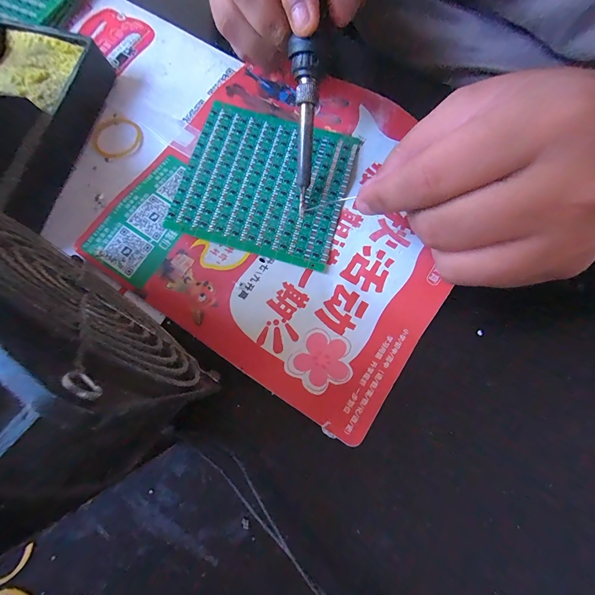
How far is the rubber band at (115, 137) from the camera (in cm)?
20.3
